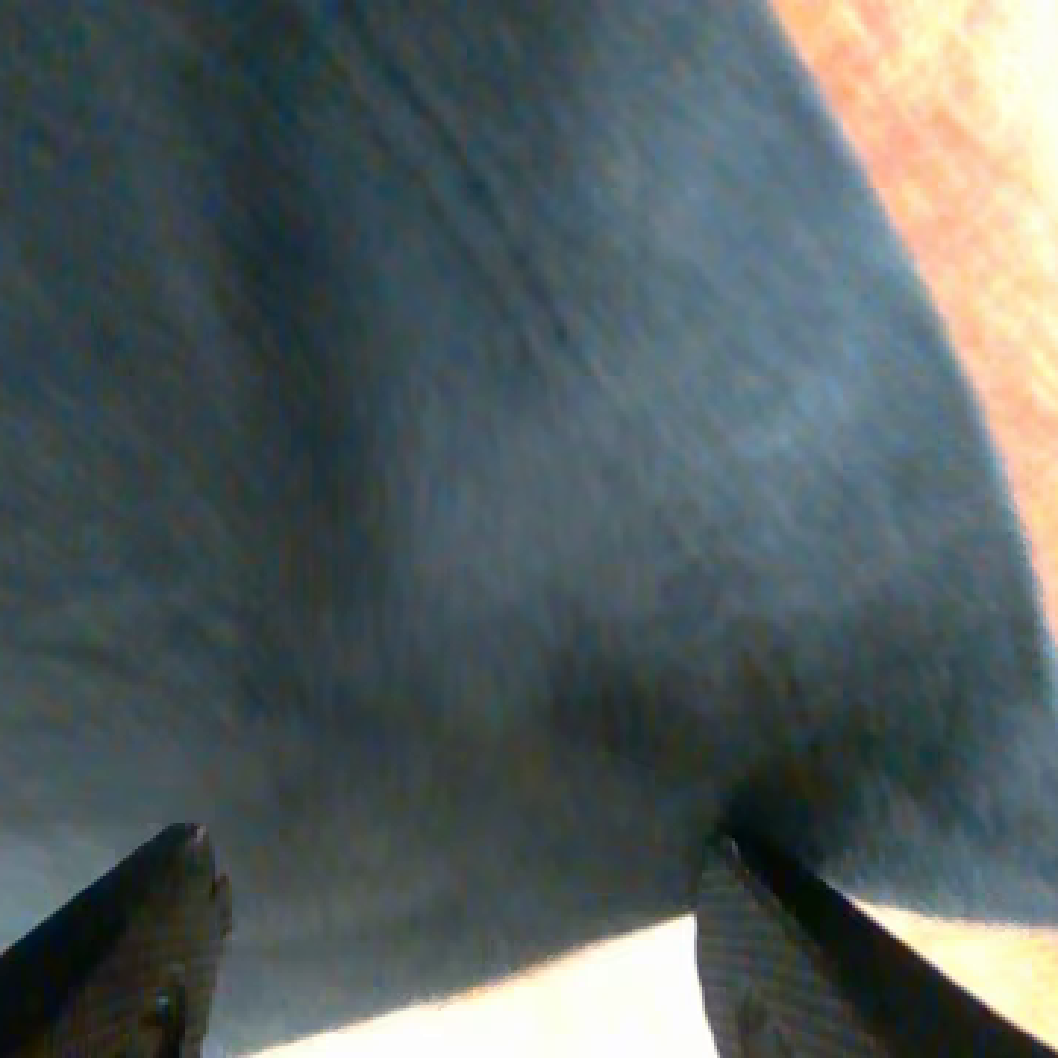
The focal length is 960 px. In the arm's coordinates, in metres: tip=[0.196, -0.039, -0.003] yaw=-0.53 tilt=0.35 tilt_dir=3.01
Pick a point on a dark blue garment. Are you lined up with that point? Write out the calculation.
Dark blue garment: at (254, 424)
Where the gripper would land: (489, 795)
Offset right in the picture ≈ -0.025 m
Offset up in the picture ≈ 0.040 m
Picture right, in the arm's axes = (cos(yaw), sin(yaw)) = (cos(-0.53), sin(-0.53)) = (0.863, -0.506)
Picture up, in the arm's axes = (-sin(yaw), cos(yaw)) = (0.506, 0.863)
Move = offset right × picture right + offset up × picture up = -0.025 × (0.863, -0.506) + 0.040 × (0.506, 0.863) = (-0.001, 0.047) m
Target = tip + move = (0.196, -0.039) + (-0.001, 0.047) = (0.195, 0.008) m
Length of the move = √((-0.001)² + 0.047²) = 0.047 m
Lined up (within 0.02 m)? 0.047 ≥ 0.02, so no
